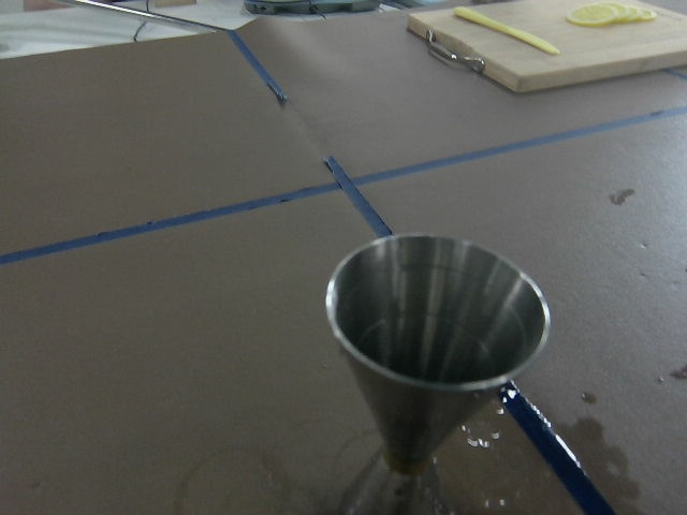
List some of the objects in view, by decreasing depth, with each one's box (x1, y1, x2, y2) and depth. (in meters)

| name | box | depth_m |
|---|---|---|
| yellow knife | [454, 8, 560, 55] | 0.602 |
| wooden cutting board | [408, 0, 687, 92] | 0.514 |

